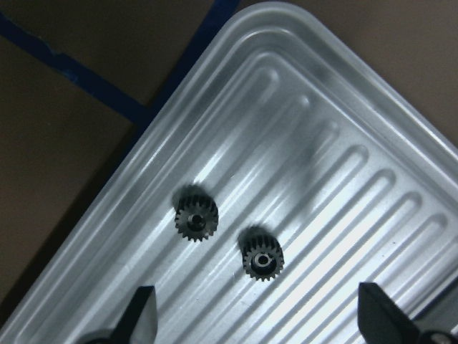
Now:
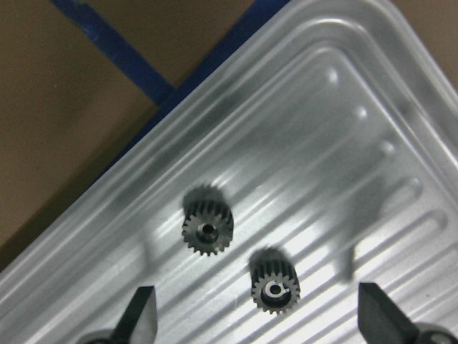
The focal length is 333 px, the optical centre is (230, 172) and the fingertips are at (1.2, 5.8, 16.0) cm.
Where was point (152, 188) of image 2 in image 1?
[145, 194]
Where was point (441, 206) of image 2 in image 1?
[387, 164]
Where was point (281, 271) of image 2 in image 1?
[264, 243]
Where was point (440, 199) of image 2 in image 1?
[385, 159]
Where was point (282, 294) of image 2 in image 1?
[269, 262]
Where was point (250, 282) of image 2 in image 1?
[241, 258]
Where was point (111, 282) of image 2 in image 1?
[125, 280]
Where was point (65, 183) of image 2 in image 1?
[71, 203]
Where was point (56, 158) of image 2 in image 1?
[60, 184]
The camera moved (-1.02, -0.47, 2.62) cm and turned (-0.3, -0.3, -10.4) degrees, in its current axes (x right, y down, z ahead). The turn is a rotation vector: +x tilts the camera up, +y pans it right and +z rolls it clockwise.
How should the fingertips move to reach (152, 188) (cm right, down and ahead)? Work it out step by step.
Same point in image 1: (145, 194)
Lens distortion: small, but the shift is too small to rely on once the turn is undone
Estimated depth ≈ 14.2 cm
Right of the camera = (x - centre x) × depth / focal length = (152 - 230) × 14.2 / 333 = -3.3 cm
Down from the camera = (y - centre y) × depth / focal length = (188 - 172) × 14.2 / 333 = 0.7 cm
Offset = (right, down, depth) - fingertips = (-3.3, 0.7, 14.2) - (1.2, 5.8, 16.0) = (-4.5, -5.1, -1.8) cm
Between the fingers? no
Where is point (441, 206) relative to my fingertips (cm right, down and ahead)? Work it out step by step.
Same point in image 1: (387, 164)
Lens distortion: small
Without the rotation = (387, 164) rotated by (0.3, 0.3, 10.4) degrees = (388, 191)
Disparity in x = 388 - 441 = -53 px
Pixels from centre = 388 - 230 = 158 px
Depth = (focal length × move right - pixels from centre × move ahead) / disparity = (333 × (-1.02) - 158 × 2.62) / (-53) = (-339.66 - 413.96) / (-53) = -753.62 / (-53) = 14.2 cm
Right of the camera = (x - centre x) × depth / focal length = (441 - 230) × 14.2 / 333 = 9.0 cm
Down from the camera = (y - centre y) × depth / focal length = (206 - 172) × 14.2 / 333 = 1.4 cm
Offset = (right, down, depth) - fingertips = (9.0, 1.4, 14.2) - (1.2, 5.8, 16.0) = (7.8, -4.4, -1.8) cm
Between the fingers? no
